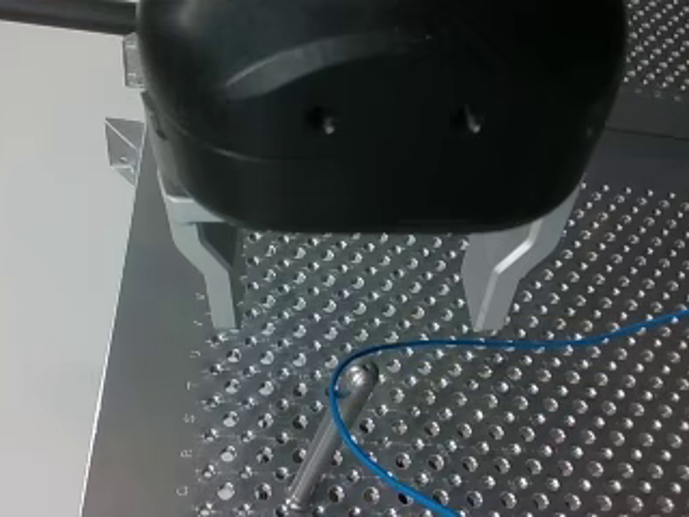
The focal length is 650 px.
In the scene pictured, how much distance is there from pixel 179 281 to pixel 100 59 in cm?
25.0

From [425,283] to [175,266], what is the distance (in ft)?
0.550

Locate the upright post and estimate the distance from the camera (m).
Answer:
[354, 382], 0.229 m

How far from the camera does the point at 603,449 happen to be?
0.409 meters

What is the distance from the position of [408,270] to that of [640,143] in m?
0.270

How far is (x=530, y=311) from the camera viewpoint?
0.455 metres

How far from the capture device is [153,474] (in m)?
0.340

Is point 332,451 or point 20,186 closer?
point 332,451

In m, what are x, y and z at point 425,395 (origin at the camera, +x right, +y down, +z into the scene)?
(0.050, 0.085, 0.405)

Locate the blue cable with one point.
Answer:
(539,343)

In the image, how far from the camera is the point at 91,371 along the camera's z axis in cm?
37.4

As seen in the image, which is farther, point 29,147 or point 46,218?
point 29,147

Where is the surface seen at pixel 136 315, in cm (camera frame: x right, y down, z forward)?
(-12.6, 3.4, 38.9)

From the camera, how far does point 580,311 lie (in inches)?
18.29

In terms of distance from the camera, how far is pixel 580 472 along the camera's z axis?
0.396 meters

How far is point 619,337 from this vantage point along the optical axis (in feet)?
1.506

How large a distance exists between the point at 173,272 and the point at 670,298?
35.5cm

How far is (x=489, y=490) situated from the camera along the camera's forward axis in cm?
37.7

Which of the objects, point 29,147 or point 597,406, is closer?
point 597,406
